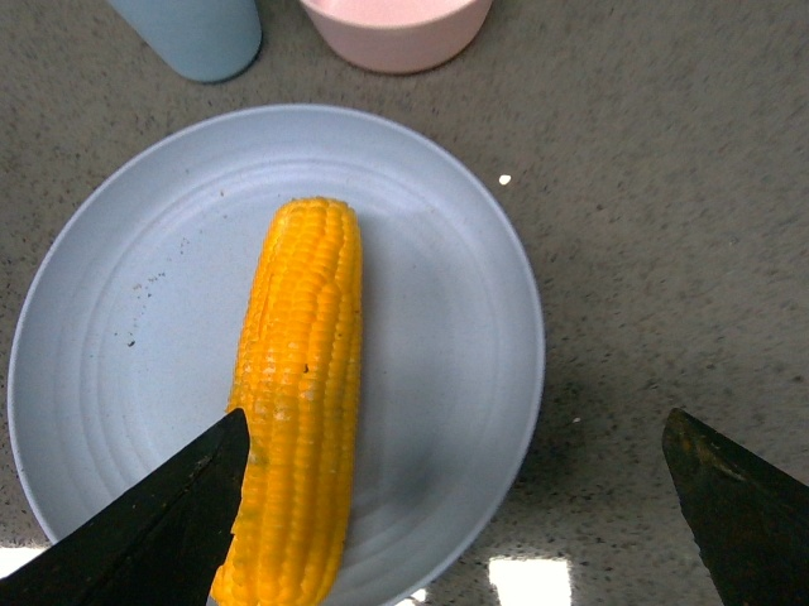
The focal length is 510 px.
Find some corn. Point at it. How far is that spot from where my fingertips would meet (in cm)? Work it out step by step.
Where the fingertips would meet: at (444, 421), depth ≈ 10.0 cm
Corn: at (296, 378), depth ≈ 17.7 cm
Forward = object depth - fingertip depth = 17.7 - 10.0 = 7.7 cm
Right of the fingertips ≈ -4.6 cm
Down from the fingertips ≈ 0.2 cm
Straight-line distance = √(forward² + right² + down²) = √(7.7² + (-4.6)² + 0.2²) = 9.0 cm
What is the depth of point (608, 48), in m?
0.27
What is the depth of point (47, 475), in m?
0.20
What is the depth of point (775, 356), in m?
0.22
